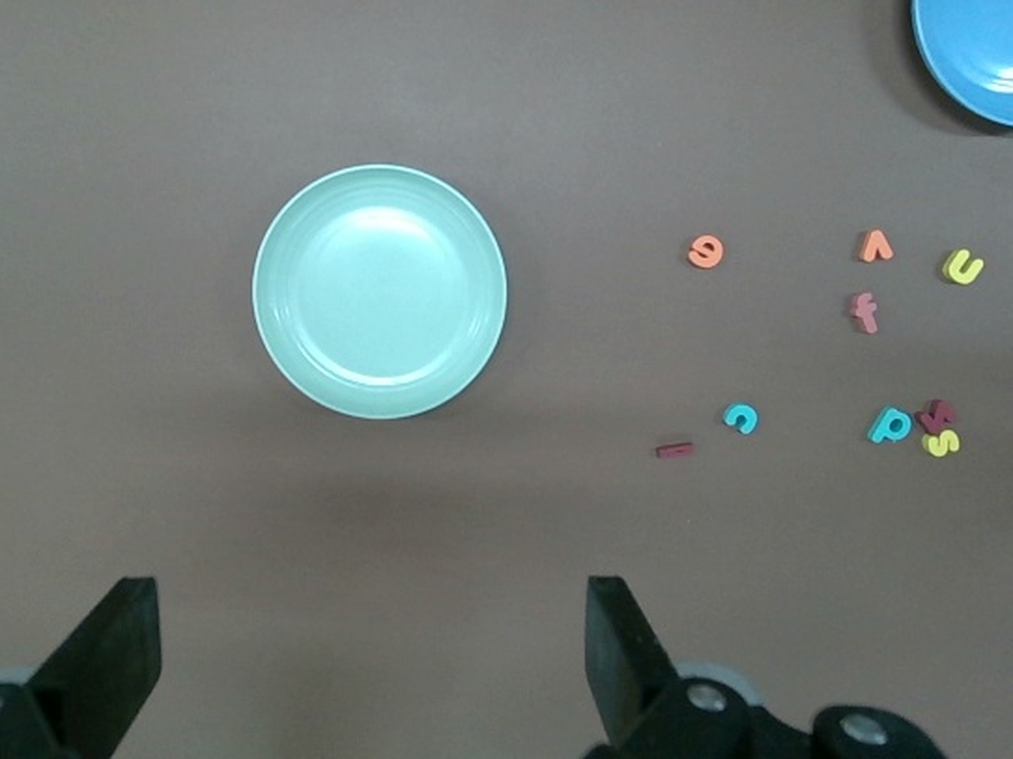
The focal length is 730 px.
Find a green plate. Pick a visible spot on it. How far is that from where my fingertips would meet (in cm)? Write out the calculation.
Where the fingertips would meet: at (375, 592), depth ≈ 16.4 cm
Green plate: at (380, 277), depth ≈ 57.8 cm
Forward = object depth − fingertip depth = 57.8 − 16.4 = 41.4 cm
Right of the fingertips ≈ -2.2 cm
Down from the fingertips ≈ -9.5 cm
Distance = √(forward² + right² + down²) = √(41.4² + (-2.2)² + (-9.5)²) = 42.5 cm
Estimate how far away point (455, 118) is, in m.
0.57
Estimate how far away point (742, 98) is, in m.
0.57
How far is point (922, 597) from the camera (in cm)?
60.7
